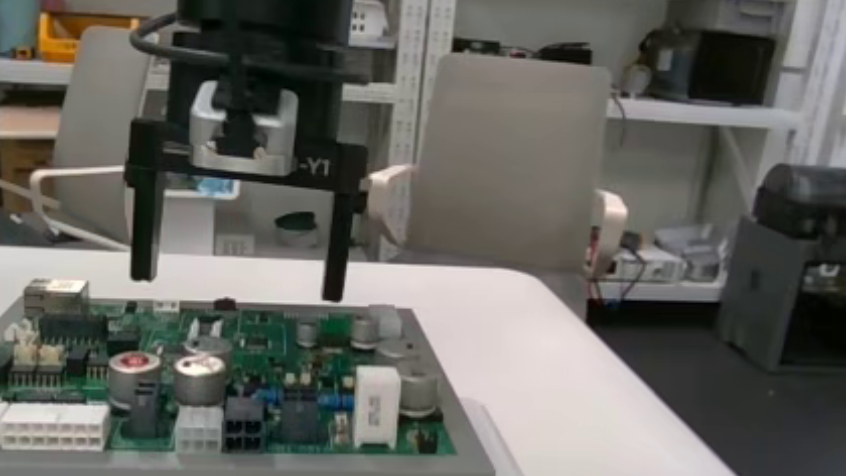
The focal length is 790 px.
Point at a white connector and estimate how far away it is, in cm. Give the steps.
Pixel: (23, 426)
Edges: (54, 404), (54, 448)
Apparent span = 448 - 404 = 44 px
Physical span ≈ 1.4 cm
Depth = focal length * physical span / apparent span = 790 * 1.4 / 44 = 25.1 cm
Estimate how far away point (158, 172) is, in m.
0.375
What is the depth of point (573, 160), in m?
1.926
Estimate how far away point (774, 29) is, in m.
2.620
